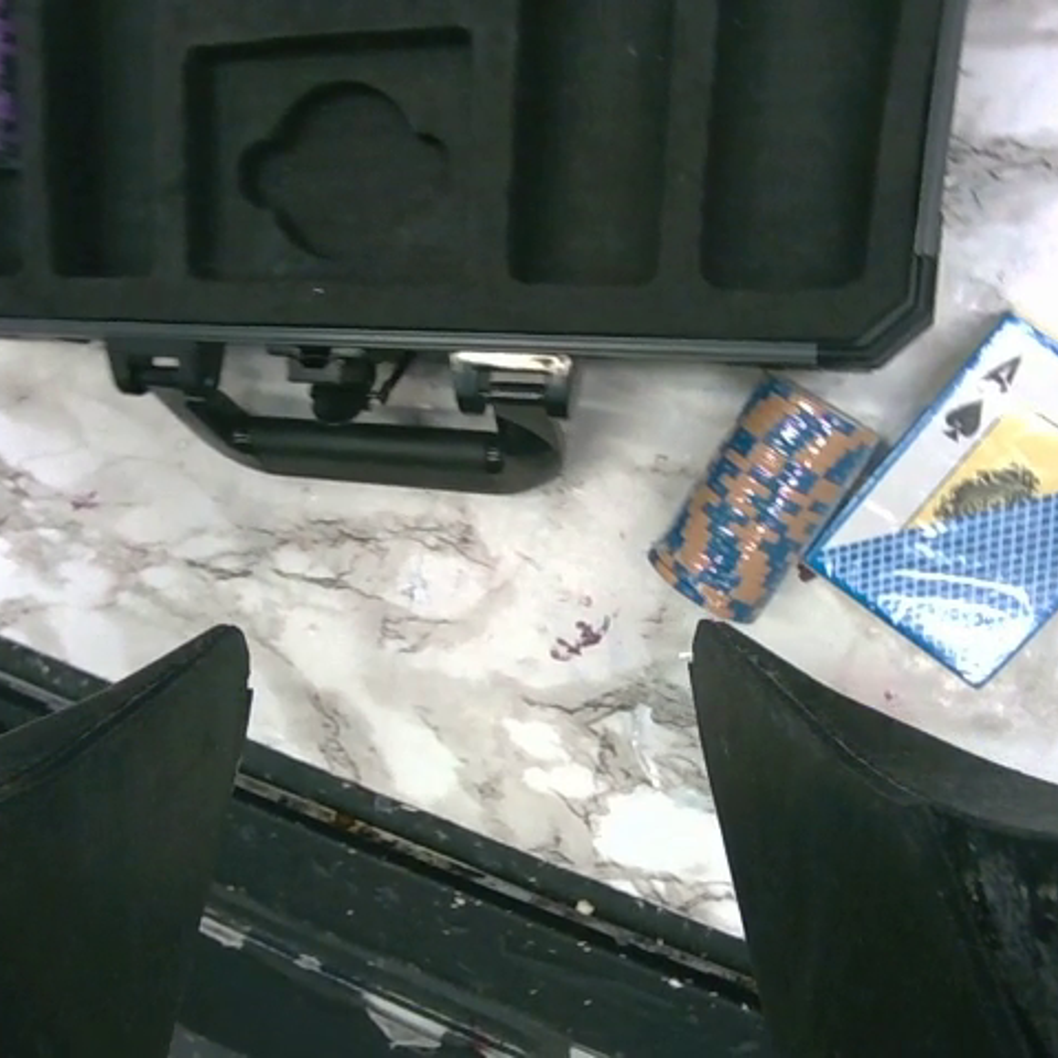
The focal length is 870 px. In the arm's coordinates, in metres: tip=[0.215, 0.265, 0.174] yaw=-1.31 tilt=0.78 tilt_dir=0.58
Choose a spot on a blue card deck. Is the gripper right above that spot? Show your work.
Blue card deck: at (1003, 497)
Going straight down, the gripper lands at: (628, 530)
Offset right in the picture ≈ 0.111 m
Offset up in the picture ≈ 0.014 m
Picture right, in the arm's axes = (cos(yaw), sin(yaw)) = (cos(-1.31), sin(-1.31)) = (0.258, -0.966)
Picture up, in the arm's axes = (-sin(yaw), cos(yaw)) = (0.966, 0.258)
Move = offset right × picture right + offset up × picture up = 0.111 × (0.258, -0.966) + 0.014 × (0.966, 0.258) = (0.042, -0.104) m
Target = tip + move = (0.215, 0.265) + (0.042, -0.104) = (0.257, 0.161) m
Distance to move = √(0.042² + (-0.104)²) = 0.112 m
Lined up (within 0.02 m)? 0.112 ≥ 0.02, so no
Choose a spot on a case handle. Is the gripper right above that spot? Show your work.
Case handle: at (364, 441)
Going straight down, the gripper lands at: (628, 530)
Offset right in the picture ≈ -0.086 m
Offset up in the picture ≈ 0.032 m
Picture right, in the arm's axes = (cos(yaw), sin(yaw)) = (cos(-1.31), sin(-1.31)) = (0.258, -0.966)
Picture up, in the arm's axes = (-sin(yaw), cos(yaw)) = (0.966, 0.258)
Move = offset right × picture right + offset up × picture up = -0.086 × (0.258, -0.966) + 0.032 × (0.966, 0.258) = (0.009, 0.091) m
Target = tip + move = (0.215, 0.265) + (0.009, 0.091) = (0.224, 0.356) m
Distance to move = √(0.009² + 0.091²) = 0.091 m
Lined up (within 0.02 m)? 0.091 ≥ 0.02, so no
